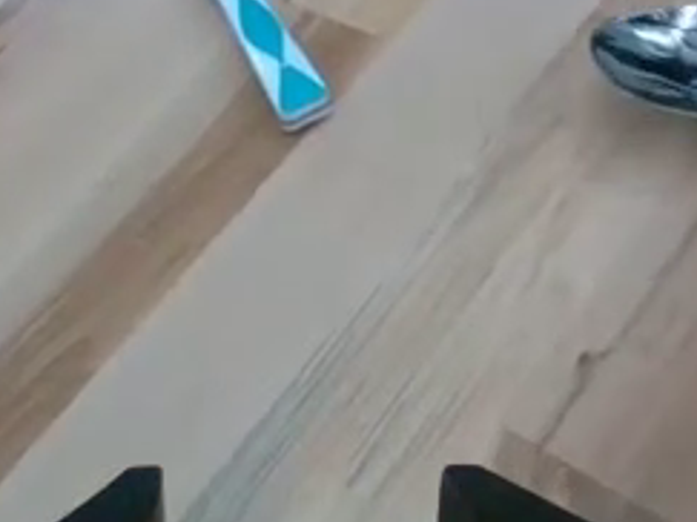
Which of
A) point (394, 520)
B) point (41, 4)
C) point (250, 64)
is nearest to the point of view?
point (394, 520)

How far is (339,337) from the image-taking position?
0.224m

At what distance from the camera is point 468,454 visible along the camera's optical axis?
0.203m

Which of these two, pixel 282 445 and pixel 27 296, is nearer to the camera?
pixel 282 445

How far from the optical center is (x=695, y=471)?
0.196 m

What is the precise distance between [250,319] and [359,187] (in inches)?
1.82

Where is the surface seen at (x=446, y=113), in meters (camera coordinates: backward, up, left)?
(-0.258, 0.039, -0.025)

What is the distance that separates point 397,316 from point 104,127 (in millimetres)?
111

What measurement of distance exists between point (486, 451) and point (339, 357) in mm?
41

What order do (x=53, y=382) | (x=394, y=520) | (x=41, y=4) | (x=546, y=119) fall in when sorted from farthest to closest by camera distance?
(x=41, y=4), (x=546, y=119), (x=53, y=382), (x=394, y=520)

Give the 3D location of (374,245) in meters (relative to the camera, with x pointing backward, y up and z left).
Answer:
(-0.238, 0.004, -0.006)

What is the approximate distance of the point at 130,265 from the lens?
0.803 feet

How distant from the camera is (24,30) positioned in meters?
0.306

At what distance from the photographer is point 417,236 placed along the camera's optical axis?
9.34 inches

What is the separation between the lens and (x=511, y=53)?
26.6 centimetres

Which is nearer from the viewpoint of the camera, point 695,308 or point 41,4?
point 695,308

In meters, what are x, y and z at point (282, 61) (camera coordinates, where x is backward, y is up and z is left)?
(-0.263, 0.055, 0.019)

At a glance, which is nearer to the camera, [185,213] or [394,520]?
[394,520]

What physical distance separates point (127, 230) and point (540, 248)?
108 mm

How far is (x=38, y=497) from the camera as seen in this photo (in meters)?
0.210

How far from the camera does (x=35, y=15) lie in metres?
0.308

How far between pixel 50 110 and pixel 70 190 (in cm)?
3.5

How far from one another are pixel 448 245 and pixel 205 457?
7.9 cm
